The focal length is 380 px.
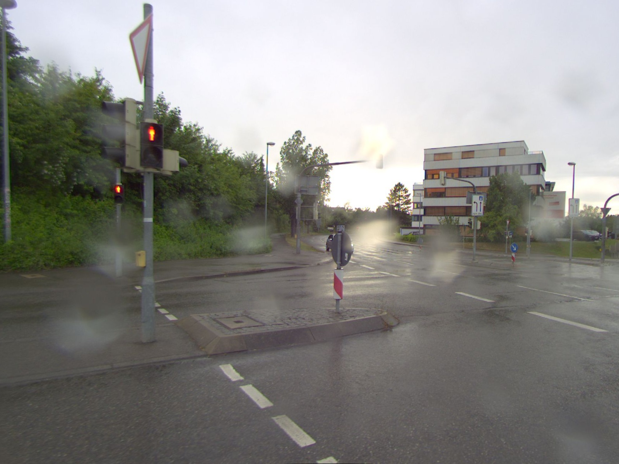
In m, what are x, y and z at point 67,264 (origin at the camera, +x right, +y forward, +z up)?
(-8.41, 13.79, -1.09)

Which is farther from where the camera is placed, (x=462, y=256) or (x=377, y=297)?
(x=462, y=256)

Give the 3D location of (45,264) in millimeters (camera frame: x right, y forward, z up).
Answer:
(-8797, 13277, -1057)

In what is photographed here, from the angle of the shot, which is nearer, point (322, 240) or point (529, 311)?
point (322, 240)

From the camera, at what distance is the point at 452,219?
5905 cm

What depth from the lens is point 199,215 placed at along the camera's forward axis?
89.5 feet

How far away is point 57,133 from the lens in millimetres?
16248

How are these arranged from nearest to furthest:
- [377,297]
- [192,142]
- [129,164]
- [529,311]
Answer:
[129,164]
[377,297]
[529,311]
[192,142]

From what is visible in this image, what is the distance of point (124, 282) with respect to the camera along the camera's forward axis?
10848 millimetres

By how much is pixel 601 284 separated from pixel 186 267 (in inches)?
588

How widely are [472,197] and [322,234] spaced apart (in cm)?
2396

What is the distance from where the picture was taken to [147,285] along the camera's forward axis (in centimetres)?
510

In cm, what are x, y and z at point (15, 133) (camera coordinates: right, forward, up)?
(-1128, 1539, 364)

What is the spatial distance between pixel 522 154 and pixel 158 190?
57317 millimetres

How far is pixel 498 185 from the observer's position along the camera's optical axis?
55.5 meters

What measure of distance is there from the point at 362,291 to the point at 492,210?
52357 mm

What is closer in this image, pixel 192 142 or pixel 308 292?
pixel 308 292

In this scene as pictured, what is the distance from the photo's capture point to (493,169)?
202 ft

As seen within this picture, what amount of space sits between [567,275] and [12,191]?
75.4 ft

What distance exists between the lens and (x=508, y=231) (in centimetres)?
4956

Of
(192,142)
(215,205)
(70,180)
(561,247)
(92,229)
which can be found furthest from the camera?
(561,247)

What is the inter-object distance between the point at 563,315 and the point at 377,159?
67.4 feet

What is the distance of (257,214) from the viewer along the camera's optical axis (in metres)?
46.1
